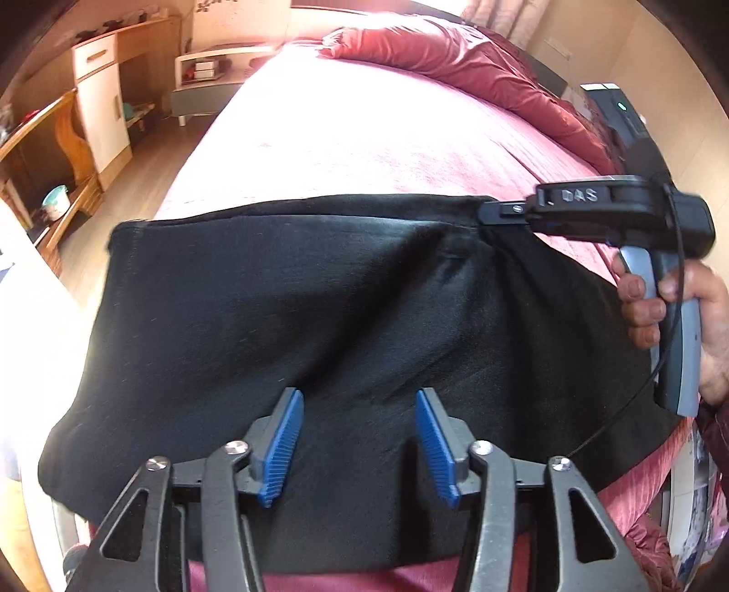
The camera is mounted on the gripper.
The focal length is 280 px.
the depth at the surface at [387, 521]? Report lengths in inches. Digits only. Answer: 4.3
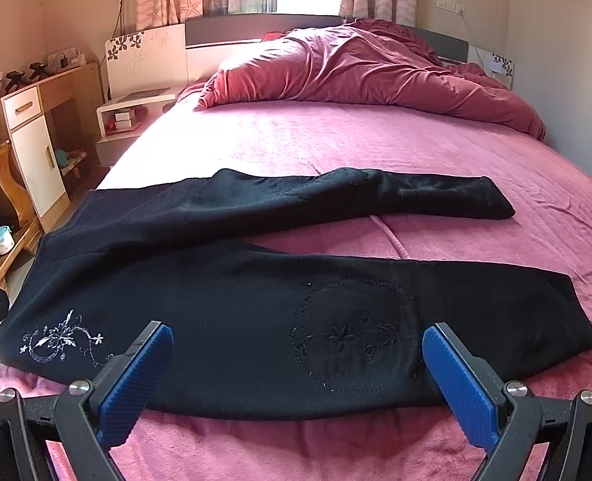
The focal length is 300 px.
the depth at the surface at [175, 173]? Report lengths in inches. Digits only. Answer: 22.1
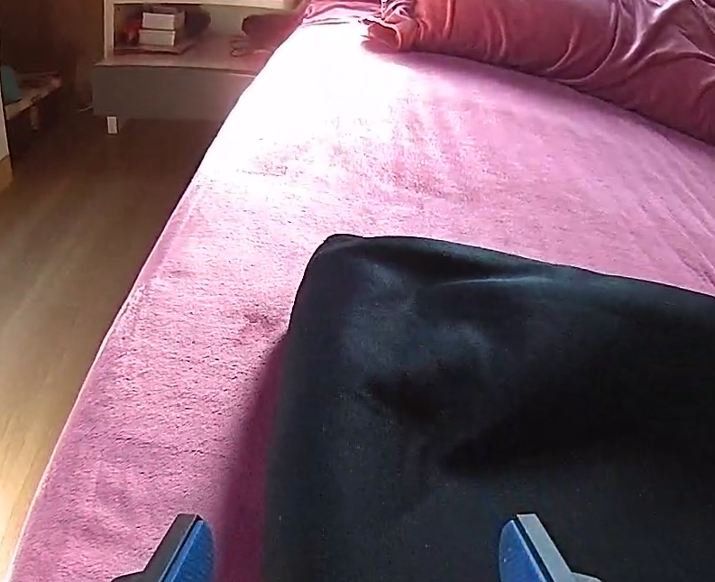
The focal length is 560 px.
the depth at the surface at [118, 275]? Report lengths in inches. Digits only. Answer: 40.3
